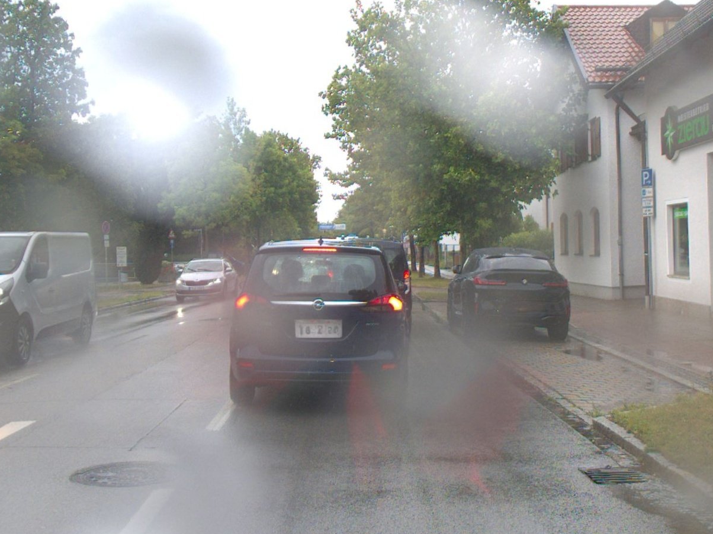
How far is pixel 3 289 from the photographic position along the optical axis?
14.0 m

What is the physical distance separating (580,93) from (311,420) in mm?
24167

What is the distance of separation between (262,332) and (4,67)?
26002 millimetres

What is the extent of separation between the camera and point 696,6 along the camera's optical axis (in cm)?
947

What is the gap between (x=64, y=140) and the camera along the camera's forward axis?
3221cm

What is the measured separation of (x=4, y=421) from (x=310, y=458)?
2.87 meters

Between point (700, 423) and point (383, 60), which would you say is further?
point (383, 60)

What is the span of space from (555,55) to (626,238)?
6.21 meters

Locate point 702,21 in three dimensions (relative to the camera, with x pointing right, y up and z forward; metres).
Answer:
(3.48, 2.35, 9.53)

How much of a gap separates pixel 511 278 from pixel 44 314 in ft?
25.9

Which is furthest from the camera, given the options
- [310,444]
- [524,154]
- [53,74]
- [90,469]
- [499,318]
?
[53,74]

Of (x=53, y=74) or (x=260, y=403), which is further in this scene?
(x=53, y=74)

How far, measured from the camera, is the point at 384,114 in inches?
1158

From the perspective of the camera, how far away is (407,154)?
99.3 ft

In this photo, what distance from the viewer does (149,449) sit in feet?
24.8

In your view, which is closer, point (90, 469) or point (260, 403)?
point (90, 469)

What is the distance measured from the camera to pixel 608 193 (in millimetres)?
28692

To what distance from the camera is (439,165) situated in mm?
29019

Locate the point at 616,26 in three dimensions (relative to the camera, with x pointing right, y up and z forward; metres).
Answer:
(2.70, 2.37, 9.83)

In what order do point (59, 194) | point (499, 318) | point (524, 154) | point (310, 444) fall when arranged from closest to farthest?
point (310, 444)
point (499, 318)
point (524, 154)
point (59, 194)

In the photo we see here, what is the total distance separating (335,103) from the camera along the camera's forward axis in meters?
30.4

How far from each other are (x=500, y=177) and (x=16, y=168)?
15.4 meters

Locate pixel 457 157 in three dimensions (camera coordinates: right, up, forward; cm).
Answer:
(305, 315, 2876)
